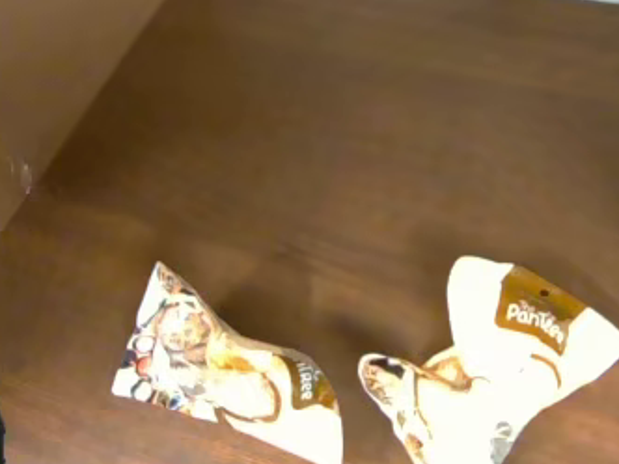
- Which is closer to the camera if you compare the point at <381, 425> and the point at <62, 164>? Answer in a sentence.
- Depth-wise, of the point at <381, 425> and the point at <62, 164>, the nearer is the point at <381, 425>.
- Need the closer of the point at <521, 323> and the point at <343, 110> to the camera. Answer in a sentence.
- Of the point at <343, 110> and the point at <521, 323>, the one nearer the lens is the point at <521, 323>.
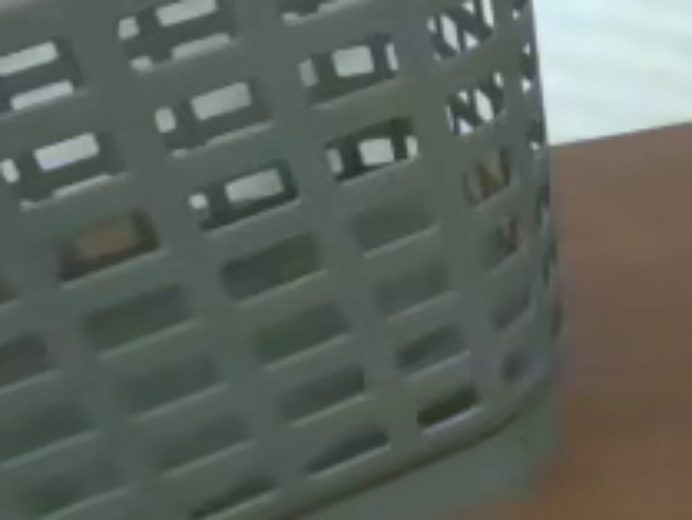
- Which is closer to the camera if you compare the point at <352, 362> and the point at <581, 283>? Answer in a sentence.
- Depth-wise, of the point at <352, 362> and the point at <581, 283>, the nearer is the point at <352, 362>.
- Need the closer of the point at <173, 183> and the point at <643, 491> to the camera. Answer in a sentence.
- Of the point at <643, 491> and the point at <173, 183>, the one nearer the lens is the point at <173, 183>.
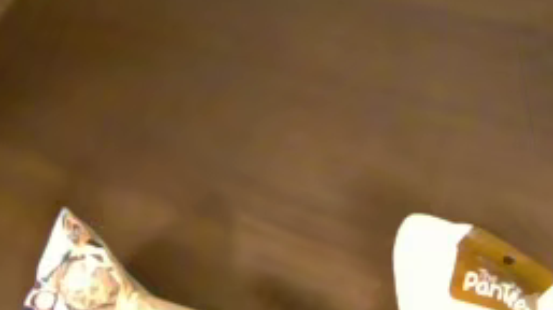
- Which is closer to the camera if you compare the point at <65, 39> and the point at <261, 265>? Answer in a sentence.
- Depth-wise, of the point at <65, 39> and the point at <261, 265>, the nearer is the point at <261, 265>.
- Need the closer of the point at <209, 13> and the point at <310, 181> to the camera. Answer in a sentence.
- Of the point at <310, 181> and the point at <209, 13>, the one nearer the lens is the point at <310, 181>.
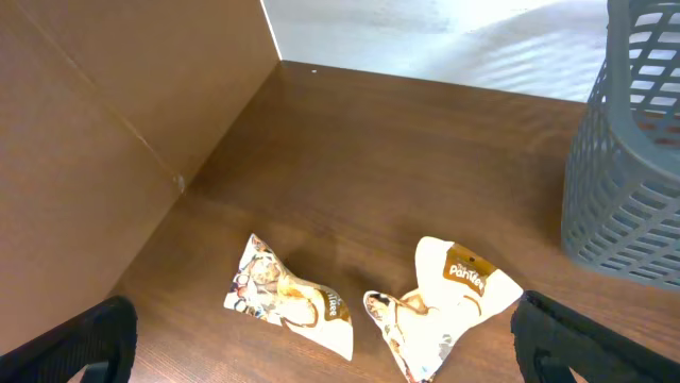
- Which is closer to the camera if you compare the point at <377, 117> and the point at <408, 263>? Answer in a sentence.
- Depth-wise, of the point at <377, 117> and the point at <408, 263>, the nearer is the point at <408, 263>.
